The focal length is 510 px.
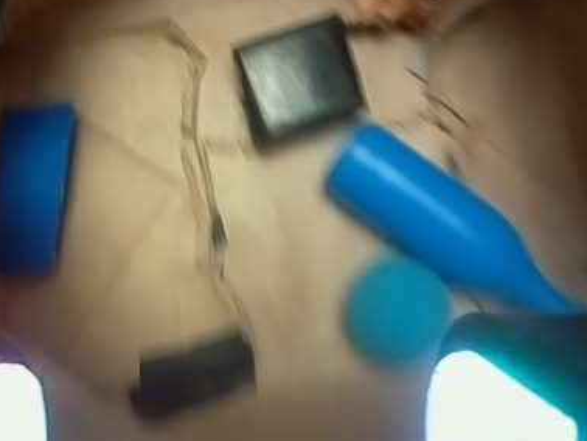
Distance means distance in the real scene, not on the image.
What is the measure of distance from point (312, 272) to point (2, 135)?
0.467ft

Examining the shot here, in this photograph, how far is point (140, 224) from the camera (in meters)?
0.218

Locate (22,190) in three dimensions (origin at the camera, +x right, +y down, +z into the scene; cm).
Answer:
(-10.9, -1.2, 19.5)

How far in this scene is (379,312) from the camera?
19.8cm

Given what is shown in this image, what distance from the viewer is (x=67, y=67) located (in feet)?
0.713

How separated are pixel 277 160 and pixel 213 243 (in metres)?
0.045

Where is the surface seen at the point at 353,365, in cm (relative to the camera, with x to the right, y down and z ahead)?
(2.5, 6.1, 22.2)

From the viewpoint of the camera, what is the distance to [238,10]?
22.6 centimetres

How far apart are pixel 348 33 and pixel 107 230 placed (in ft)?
0.454

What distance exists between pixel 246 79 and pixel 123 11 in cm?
7.1

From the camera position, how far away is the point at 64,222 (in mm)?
214

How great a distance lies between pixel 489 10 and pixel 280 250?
13.9cm

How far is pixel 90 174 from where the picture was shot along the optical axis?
21.7 centimetres

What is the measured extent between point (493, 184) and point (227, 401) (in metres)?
0.145

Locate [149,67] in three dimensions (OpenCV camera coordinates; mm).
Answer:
(-64, -69, 221)

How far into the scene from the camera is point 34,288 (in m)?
0.212

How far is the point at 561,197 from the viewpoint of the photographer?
22.8cm

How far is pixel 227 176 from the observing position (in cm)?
22.2
